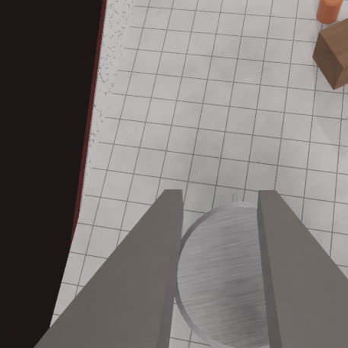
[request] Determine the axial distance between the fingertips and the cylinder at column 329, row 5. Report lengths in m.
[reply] 0.199m.
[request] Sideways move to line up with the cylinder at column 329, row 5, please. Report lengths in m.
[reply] 0.079m to the right.
